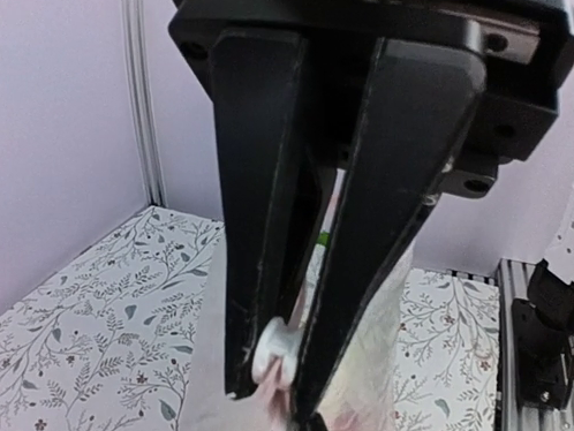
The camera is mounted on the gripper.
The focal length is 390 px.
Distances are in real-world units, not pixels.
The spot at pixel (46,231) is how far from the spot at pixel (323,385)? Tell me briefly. 68.3 centimetres
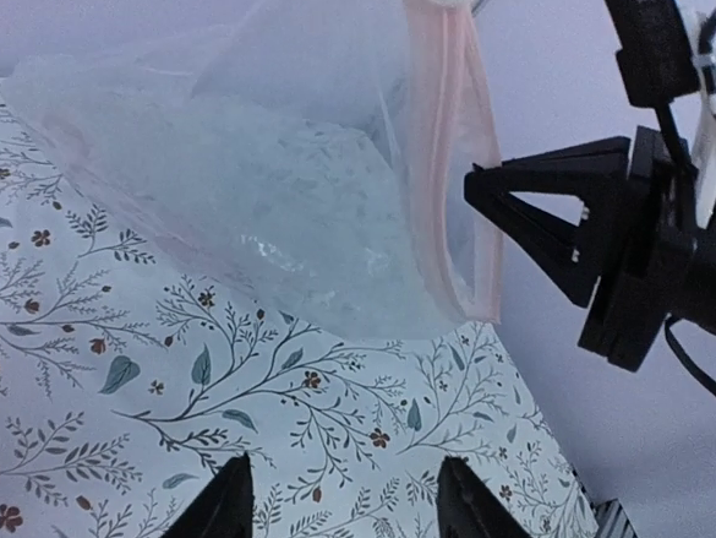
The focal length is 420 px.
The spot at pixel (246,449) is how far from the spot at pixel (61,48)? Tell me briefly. 45.0 centimetres
